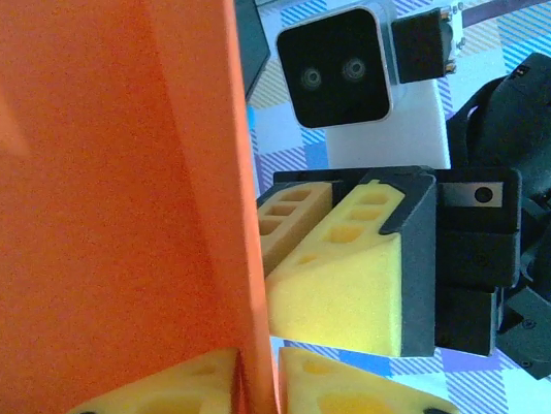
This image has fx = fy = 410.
Q1. Give me the depth of pixel (315, 181).
A1. about 167 mm

Q2. Range to pixel (545, 230)?
A2. about 214 mm

Q3. Straight-line distance, pixel (315, 181) to pixel (345, 223)?
A3. about 54 mm

Q4. the depth at pixel (250, 9)?
A4. about 576 mm

Q5. Can you tell me which is farther away, pixel (345, 223) or pixel (455, 379)?
A5. pixel (455, 379)

Q6. What's the depth of pixel (148, 342) in this frame?
A6. about 117 mm

Q7. At what distance from the camera does pixel (407, 197) appear?
A7. about 123 mm

